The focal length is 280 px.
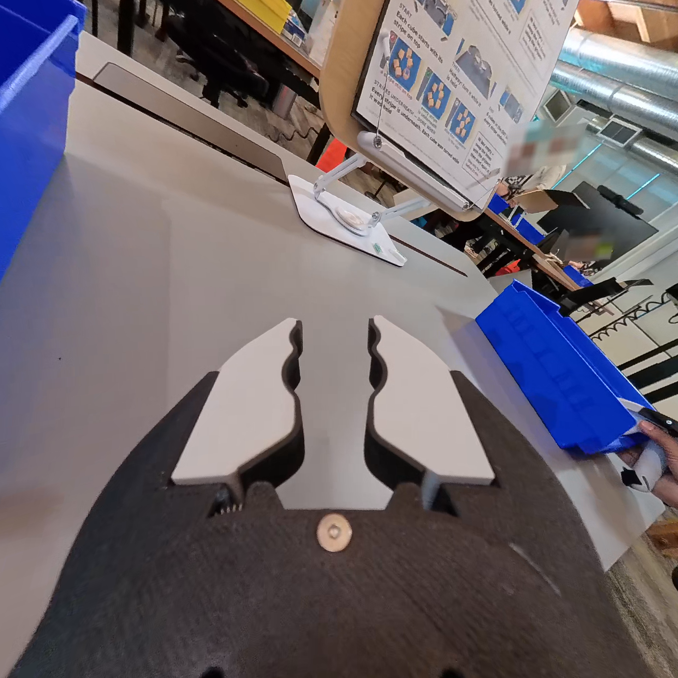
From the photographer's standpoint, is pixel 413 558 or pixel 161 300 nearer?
pixel 413 558

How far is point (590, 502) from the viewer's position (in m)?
0.383

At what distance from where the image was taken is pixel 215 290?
245 millimetres

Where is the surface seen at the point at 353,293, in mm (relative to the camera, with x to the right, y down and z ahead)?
(19, -60, 376)

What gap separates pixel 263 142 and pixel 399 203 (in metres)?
2.556

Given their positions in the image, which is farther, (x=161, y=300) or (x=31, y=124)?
(x=161, y=300)

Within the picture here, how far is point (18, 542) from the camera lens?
0.110 m

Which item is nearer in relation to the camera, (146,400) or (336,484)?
(146,400)

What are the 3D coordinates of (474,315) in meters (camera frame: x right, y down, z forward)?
(0.285, -0.050, 0.600)

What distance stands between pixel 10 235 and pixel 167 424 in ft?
0.579

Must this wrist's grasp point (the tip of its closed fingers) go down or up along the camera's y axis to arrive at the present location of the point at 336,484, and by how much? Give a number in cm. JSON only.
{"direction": "down", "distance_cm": 11.1}

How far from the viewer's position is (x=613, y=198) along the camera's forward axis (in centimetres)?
490.3

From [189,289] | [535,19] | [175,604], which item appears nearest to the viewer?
[175,604]

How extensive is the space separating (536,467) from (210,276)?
259mm

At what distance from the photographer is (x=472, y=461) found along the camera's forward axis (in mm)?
66

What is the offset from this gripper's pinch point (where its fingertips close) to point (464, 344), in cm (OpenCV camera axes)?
(21.2, 1.8, 33.2)

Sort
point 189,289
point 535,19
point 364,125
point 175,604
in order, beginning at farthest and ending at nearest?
point 535,19, point 364,125, point 189,289, point 175,604

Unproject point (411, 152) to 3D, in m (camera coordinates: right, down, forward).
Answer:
(0.092, -0.237, 0.361)

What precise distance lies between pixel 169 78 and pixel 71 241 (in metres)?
3.173

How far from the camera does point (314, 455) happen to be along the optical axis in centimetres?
20.2

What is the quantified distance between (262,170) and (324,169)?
9.087ft

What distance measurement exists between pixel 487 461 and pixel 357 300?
314 millimetres

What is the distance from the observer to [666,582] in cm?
177.8

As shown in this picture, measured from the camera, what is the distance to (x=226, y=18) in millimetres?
1267

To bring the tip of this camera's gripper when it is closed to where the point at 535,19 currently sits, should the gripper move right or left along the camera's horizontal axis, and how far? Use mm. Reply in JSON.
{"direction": "right", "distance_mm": 256}

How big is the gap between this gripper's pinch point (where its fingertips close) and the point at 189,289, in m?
0.152

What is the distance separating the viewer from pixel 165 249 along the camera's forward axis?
9.52 inches
